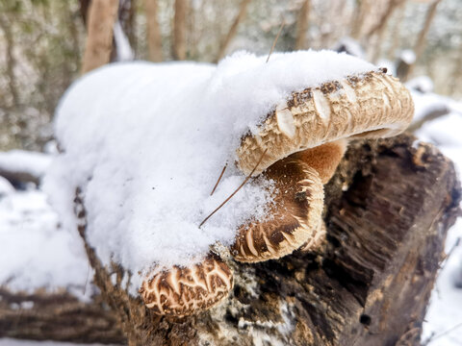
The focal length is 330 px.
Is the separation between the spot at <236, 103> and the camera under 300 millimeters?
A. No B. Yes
B.
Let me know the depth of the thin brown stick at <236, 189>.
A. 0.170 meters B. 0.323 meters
A.
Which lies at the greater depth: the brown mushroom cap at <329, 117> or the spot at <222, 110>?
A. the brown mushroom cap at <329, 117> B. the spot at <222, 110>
B.
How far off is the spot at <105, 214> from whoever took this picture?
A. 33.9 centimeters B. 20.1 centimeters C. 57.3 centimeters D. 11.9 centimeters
B.
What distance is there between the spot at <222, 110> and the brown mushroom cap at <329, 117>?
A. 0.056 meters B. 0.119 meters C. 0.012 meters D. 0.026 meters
A.
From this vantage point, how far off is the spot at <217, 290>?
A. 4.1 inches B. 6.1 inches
B.
